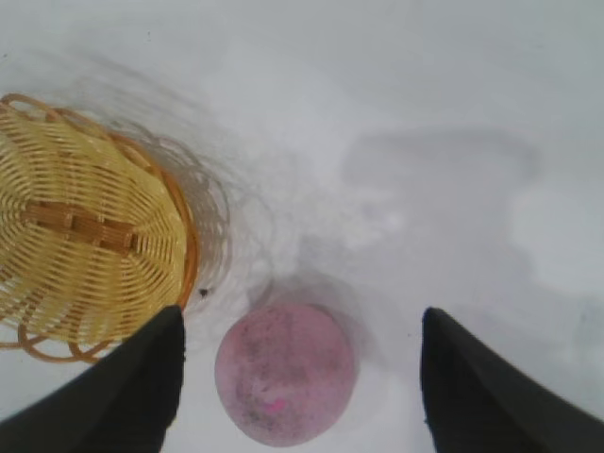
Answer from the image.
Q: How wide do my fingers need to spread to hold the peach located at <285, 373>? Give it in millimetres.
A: 64 millimetres
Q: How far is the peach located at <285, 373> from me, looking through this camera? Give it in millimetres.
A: 199 millimetres
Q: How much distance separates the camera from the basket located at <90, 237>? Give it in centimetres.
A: 26.3 centimetres
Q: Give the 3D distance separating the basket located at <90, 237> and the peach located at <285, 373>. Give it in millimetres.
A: 136 millimetres
